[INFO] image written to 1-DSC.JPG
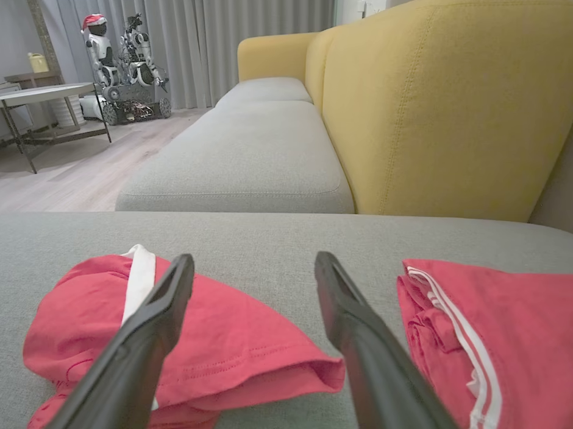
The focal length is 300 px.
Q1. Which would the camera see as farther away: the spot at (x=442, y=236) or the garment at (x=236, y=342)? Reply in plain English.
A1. I think the spot at (x=442, y=236).

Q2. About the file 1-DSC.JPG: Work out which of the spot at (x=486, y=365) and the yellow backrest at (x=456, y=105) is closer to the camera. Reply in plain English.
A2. The spot at (x=486, y=365) is in front.

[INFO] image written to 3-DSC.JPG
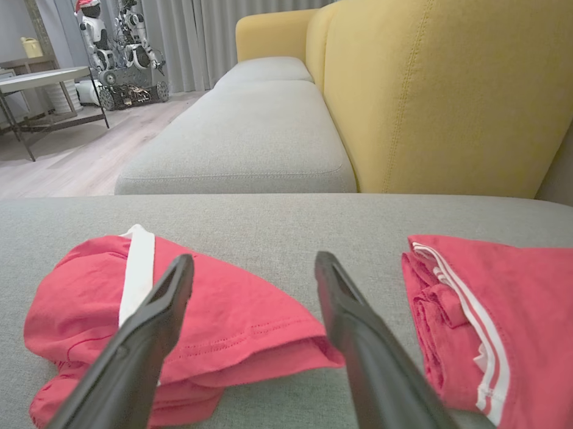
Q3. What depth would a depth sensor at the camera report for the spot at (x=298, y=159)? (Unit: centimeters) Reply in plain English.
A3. Roughly 67.5 centimeters from the viewpoint.

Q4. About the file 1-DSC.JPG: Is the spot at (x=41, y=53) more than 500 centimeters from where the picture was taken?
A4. no

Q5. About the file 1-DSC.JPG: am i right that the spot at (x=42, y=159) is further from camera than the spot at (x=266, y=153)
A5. yes

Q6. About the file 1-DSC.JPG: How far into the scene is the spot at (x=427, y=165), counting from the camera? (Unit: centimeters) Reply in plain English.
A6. The spot at (x=427, y=165) sits about 56.7 centimeters away.

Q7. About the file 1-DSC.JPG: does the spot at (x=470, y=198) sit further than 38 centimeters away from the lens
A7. yes

